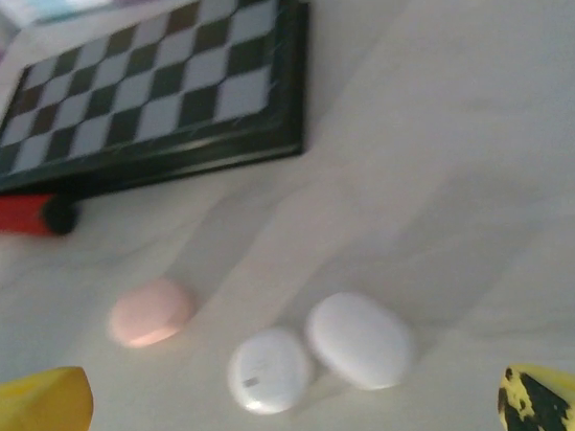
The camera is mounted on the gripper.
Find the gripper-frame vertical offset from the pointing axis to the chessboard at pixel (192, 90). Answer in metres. Up: 0.028 m.
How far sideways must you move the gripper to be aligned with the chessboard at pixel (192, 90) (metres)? Left: 0.082 m.
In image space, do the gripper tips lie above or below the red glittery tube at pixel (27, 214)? Below.
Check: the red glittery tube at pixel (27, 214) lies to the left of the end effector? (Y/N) Y.
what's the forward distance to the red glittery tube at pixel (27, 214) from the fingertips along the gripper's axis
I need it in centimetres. 27.1 cm.
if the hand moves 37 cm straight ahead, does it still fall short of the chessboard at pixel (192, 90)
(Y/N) N.
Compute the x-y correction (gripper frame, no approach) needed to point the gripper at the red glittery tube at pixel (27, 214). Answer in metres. Left: 0.239 m, then down: 0.077 m.
